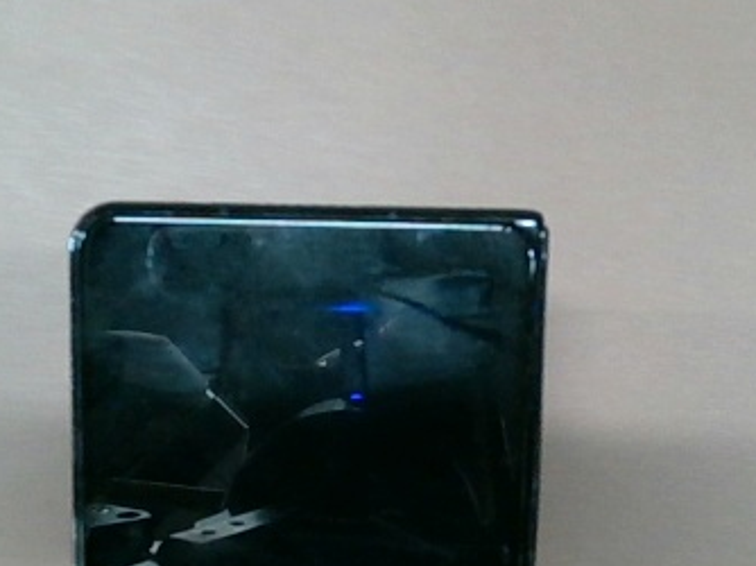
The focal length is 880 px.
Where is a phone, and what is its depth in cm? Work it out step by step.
Position in the image: (308, 383)
Edge pixels: (78, 542), (533, 542)
Apparent span = 533 − 78 = 455 px
Real span ≈ 6.8 cm
Depth = focal length × real span ÷ apparent span = 880 × 6.8 ÷ 455 = 13.2 cm
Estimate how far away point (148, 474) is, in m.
0.130
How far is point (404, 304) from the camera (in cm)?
12.6
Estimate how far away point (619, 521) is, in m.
0.190
